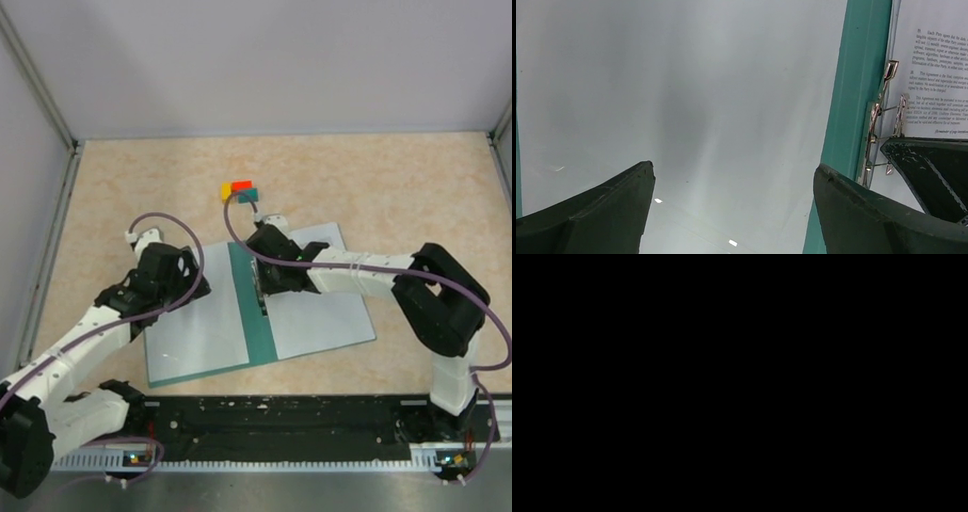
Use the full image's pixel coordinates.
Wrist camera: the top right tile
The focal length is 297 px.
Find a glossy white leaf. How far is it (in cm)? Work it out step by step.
Location: (676, 71)
Endpoints: (519, 133), (824, 133)
Size in the image = 824 - 519 = 305 px
Actual size ~ 21.7 cm
Depth = focal length * actual size / size in the image = 297 * 21.7 / 305 = 21.1 cm
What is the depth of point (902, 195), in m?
0.287
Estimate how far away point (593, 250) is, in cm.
8.7
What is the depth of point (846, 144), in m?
0.255
